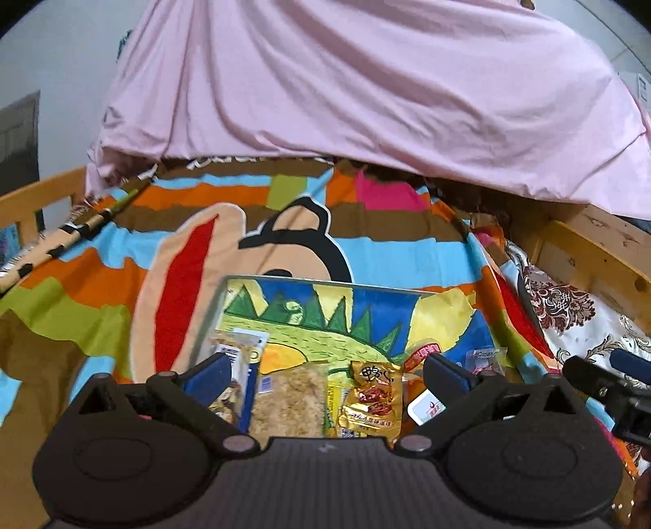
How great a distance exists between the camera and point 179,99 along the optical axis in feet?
1.962

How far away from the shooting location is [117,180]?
0.561 meters

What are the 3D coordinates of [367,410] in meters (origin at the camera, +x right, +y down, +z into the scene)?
(0.040, 0.129, 0.284)

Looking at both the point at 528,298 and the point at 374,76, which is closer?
the point at 528,298

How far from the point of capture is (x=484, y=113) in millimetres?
457

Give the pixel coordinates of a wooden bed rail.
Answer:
(589, 252)

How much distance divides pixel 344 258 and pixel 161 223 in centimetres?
30.5

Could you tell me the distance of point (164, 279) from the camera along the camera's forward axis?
0.377 m

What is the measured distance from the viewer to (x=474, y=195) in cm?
73.9

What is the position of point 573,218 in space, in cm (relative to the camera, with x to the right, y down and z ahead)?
(54.9, -14.3, 49.8)

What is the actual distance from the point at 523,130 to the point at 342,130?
1.228 feet

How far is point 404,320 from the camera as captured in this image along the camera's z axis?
408 millimetres

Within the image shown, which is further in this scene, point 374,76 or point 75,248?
point 374,76

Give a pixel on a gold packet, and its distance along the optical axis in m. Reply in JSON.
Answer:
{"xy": [372, 402], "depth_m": 0.292}

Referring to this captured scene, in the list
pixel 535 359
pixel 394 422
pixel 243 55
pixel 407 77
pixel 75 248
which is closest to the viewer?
pixel 394 422

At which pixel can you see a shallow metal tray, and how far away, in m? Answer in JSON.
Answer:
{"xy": [284, 280], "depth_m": 0.404}

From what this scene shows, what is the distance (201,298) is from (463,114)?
563mm

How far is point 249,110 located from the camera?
564 millimetres

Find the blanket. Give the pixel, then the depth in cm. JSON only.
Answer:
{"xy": [183, 227], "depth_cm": 42.8}

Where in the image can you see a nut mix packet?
(236, 372)

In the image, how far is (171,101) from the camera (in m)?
0.581

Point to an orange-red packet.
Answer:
[423,354]

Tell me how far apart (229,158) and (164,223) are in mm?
209
